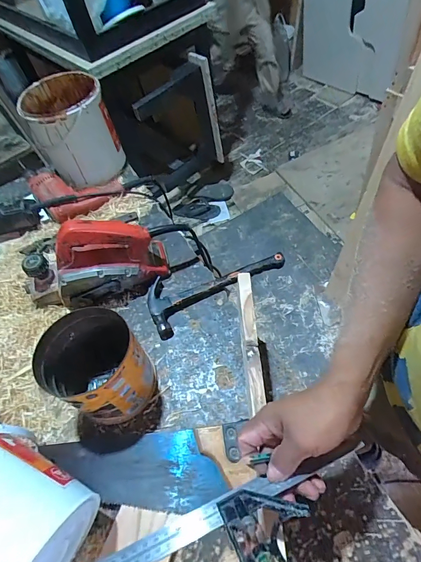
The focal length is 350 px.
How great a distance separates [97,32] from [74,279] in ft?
4.287

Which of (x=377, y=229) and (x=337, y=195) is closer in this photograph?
(x=377, y=229)

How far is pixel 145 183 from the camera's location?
869 mm

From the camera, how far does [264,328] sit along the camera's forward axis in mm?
1402

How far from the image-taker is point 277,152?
2.021 m

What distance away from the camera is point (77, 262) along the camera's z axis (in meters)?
0.644

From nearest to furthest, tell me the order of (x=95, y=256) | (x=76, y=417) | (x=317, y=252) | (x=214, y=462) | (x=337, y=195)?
1. (x=214, y=462)
2. (x=76, y=417)
3. (x=95, y=256)
4. (x=317, y=252)
5. (x=337, y=195)

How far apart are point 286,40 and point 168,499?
2.474m

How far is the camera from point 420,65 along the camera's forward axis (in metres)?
0.755

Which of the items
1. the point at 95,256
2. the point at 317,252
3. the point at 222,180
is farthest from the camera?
the point at 222,180

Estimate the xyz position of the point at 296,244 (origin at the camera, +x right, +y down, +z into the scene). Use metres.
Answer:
(0.392, -0.167, 1.591)

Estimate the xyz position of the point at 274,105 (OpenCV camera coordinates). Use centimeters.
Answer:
(40.8, -112.2, 221.5)

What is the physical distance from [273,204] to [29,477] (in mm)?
1615

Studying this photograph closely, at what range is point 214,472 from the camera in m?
0.469

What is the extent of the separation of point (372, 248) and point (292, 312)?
3.605 feet

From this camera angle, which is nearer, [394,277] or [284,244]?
[394,277]

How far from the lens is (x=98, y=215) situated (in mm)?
812

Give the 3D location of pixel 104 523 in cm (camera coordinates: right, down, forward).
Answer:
(-14.3, 32.8, 46.9)

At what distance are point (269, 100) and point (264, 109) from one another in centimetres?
13.5

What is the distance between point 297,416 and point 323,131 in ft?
6.706

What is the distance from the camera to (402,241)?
1.059 feet

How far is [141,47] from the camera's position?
1387mm

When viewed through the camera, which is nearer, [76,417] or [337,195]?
[76,417]
